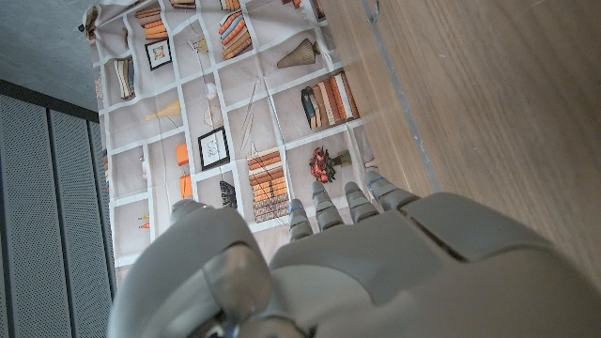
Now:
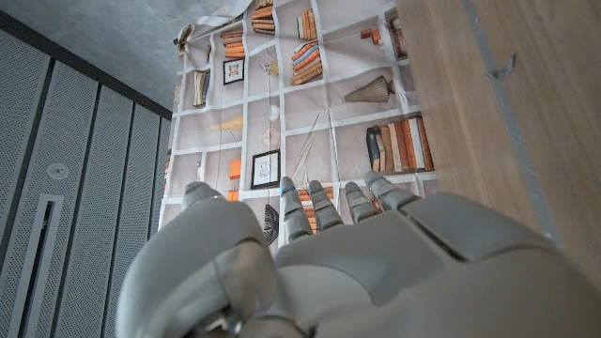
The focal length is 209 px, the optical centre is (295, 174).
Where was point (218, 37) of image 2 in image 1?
[132, 17]
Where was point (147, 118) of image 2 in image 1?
[70, 125]
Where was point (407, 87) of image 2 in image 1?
[329, 46]
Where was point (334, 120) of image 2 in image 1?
[271, 88]
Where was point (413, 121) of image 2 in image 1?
[339, 77]
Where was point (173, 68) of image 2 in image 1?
[87, 61]
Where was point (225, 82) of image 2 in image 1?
[152, 66]
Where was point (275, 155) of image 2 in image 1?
[220, 132]
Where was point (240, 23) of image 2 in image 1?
[155, 0]
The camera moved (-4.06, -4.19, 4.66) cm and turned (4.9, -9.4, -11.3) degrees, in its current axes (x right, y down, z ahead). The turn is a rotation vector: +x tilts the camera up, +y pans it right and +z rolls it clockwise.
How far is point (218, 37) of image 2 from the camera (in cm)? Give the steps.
In image 1: (132, 17)
Lens distortion: small, but non-square pixels can throw off triangulation
Depth by eye ≈ 89.7 cm
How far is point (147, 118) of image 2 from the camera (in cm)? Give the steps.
In image 1: (70, 125)
Lens distortion: small
With the camera's turn undone = (70, 125) rotated by (-4.9, 9.4, 11.3) degrees = (146, 116)
Parallax in y = 116 - 118 = -2 px, too small to triangulate
Depth by eye ≈ 146.8 cm
